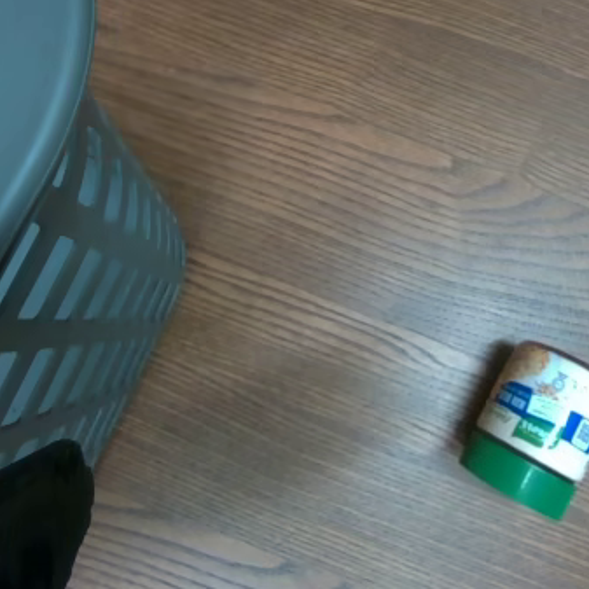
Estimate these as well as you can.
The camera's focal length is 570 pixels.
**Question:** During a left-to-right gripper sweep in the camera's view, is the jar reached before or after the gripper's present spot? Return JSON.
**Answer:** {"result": "after"}

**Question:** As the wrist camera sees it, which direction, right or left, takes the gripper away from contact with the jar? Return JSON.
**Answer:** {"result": "left"}

